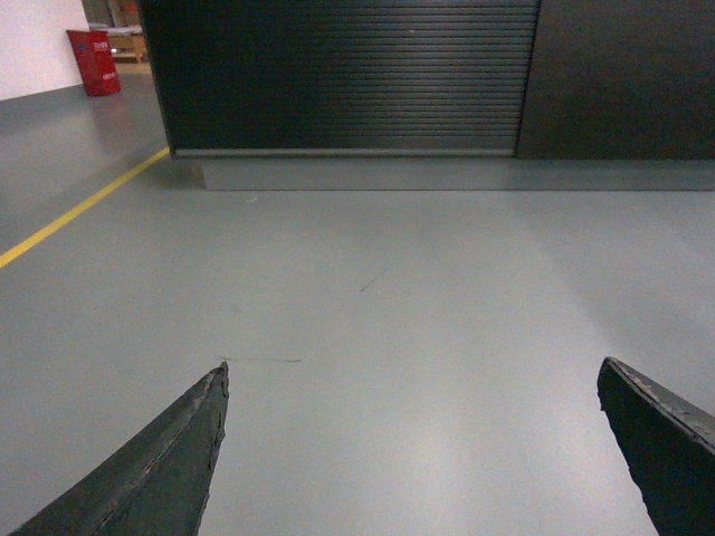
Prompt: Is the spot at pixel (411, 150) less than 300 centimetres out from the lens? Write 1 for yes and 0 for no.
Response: 1

